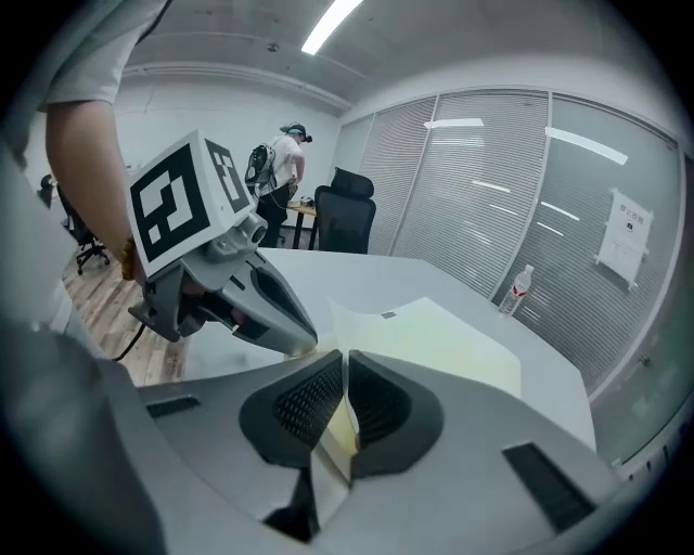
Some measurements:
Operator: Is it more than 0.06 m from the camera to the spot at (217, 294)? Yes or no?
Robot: yes
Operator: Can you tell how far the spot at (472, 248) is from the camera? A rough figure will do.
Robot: Approximately 1.1 m.
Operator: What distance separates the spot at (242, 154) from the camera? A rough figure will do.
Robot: Its depth is about 2.2 m.
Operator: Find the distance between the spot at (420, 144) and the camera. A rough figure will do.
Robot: It's roughly 1.3 m from the lens.
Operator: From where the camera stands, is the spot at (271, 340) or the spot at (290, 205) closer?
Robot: The spot at (271, 340) sits closer.
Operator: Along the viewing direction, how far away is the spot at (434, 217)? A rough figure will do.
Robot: About 1.3 m.
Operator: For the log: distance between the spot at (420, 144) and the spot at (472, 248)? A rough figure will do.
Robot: Straight line: 1.2 m.
